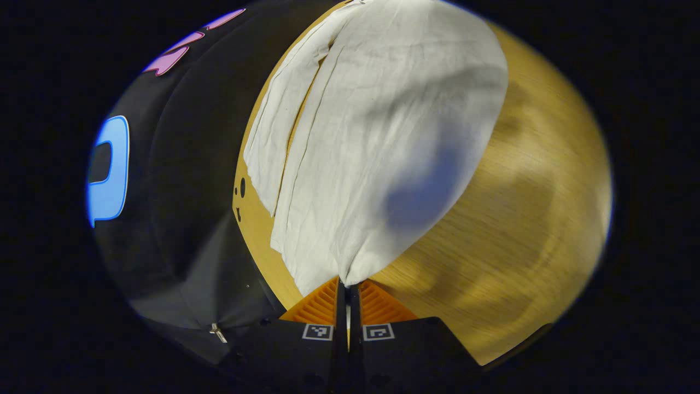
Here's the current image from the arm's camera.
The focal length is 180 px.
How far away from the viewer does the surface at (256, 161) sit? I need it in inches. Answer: 11.7
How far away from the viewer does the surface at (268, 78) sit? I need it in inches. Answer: 13.6
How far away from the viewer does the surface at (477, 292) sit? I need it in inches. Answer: 2.6
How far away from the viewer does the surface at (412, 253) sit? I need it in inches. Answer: 3.9
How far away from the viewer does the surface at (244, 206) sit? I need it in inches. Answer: 15.1
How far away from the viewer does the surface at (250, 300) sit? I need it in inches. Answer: 18.3
